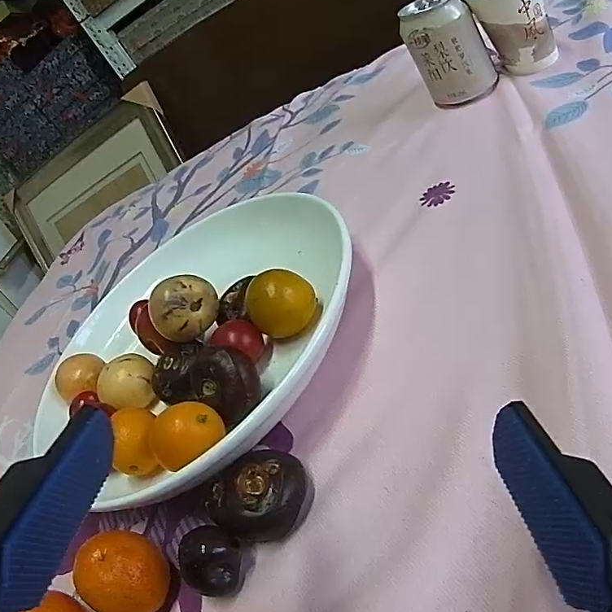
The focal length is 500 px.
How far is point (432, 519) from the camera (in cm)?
16.8
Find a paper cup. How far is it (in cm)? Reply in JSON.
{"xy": [507, 6], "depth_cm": 33.9}
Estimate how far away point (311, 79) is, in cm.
113.2
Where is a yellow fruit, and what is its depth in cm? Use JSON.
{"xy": [281, 300], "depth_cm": 26.2}
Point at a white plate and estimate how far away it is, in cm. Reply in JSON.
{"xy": [295, 231], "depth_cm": 34.7}
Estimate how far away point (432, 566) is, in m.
0.154
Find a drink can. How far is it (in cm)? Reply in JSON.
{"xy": [439, 32], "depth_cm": 36.0}
